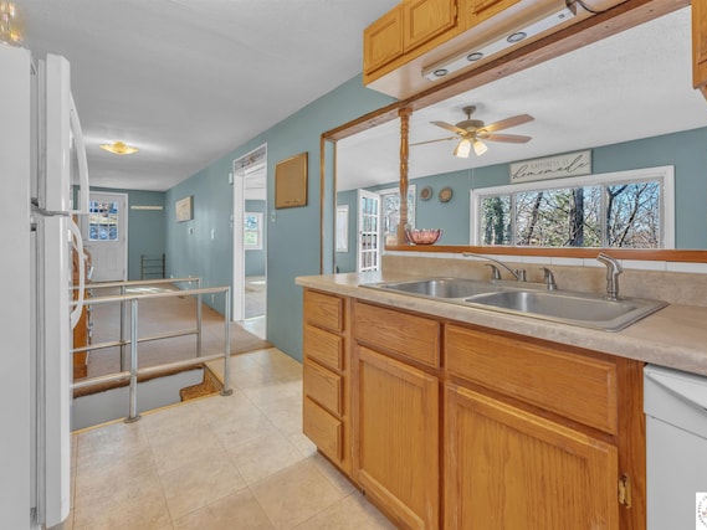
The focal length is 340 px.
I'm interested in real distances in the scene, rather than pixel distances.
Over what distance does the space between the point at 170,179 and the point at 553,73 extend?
6793 mm

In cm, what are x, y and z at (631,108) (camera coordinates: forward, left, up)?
(120, -94, 53)

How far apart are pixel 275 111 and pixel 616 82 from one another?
2558mm

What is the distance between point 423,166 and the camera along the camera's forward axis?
1.98 m

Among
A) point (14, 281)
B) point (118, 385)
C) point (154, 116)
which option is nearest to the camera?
point (14, 281)

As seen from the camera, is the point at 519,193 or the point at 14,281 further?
the point at 519,193

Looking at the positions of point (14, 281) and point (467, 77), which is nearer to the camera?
point (14, 281)

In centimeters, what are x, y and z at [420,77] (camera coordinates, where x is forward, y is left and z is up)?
(167, -32, 91)

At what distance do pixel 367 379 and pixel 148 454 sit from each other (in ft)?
3.98

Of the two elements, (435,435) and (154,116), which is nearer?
(435,435)

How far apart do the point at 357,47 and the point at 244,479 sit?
2381 millimetres

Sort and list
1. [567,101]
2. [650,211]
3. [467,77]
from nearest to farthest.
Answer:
[650,211]
[567,101]
[467,77]

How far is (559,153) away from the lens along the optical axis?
1.38 metres

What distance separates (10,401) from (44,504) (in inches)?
17.1

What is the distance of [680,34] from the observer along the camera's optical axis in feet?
3.69

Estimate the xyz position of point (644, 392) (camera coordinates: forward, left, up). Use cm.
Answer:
(68, -55, -24)

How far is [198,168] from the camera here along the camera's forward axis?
5.56 m

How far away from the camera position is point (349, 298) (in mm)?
1380

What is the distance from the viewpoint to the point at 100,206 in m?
7.44

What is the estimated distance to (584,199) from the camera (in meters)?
1.31

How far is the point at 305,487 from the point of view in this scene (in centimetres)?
146

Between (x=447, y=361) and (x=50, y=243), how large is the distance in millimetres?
1327

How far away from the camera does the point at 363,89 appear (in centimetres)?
230
